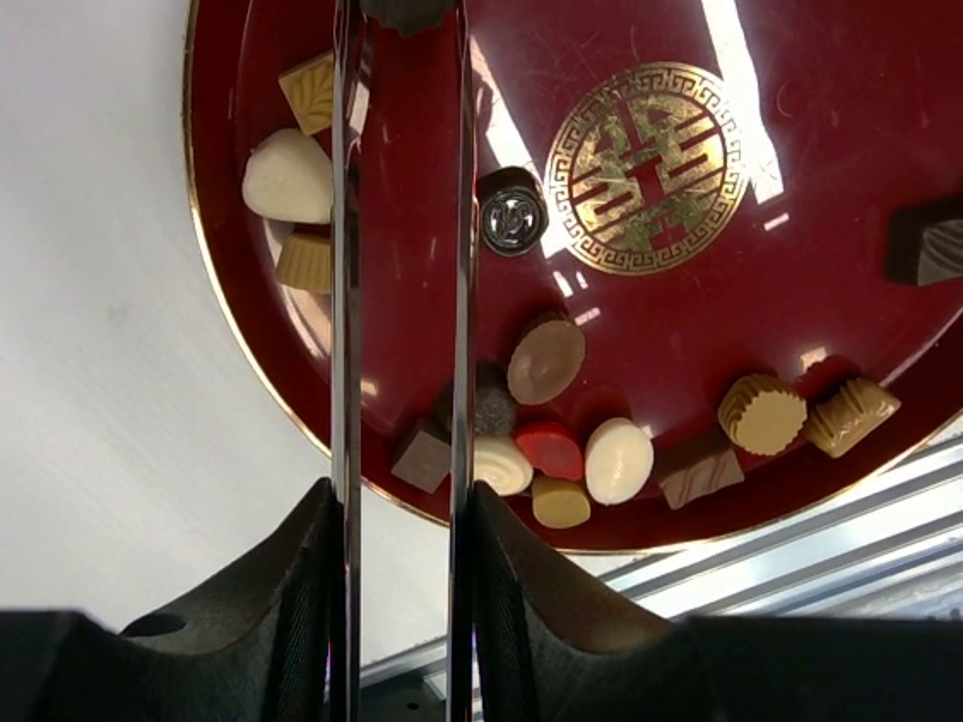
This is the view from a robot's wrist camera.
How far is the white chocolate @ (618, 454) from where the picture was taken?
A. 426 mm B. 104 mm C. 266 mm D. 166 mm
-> C
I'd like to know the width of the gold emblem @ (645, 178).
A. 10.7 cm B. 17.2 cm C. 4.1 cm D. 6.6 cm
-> D
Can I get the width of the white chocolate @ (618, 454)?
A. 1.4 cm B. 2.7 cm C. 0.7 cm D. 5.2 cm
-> B
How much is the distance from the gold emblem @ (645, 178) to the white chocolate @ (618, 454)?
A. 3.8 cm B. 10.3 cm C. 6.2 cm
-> B
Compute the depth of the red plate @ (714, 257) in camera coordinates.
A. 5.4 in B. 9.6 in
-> B
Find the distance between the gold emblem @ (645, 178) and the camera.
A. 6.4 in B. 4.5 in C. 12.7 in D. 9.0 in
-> D
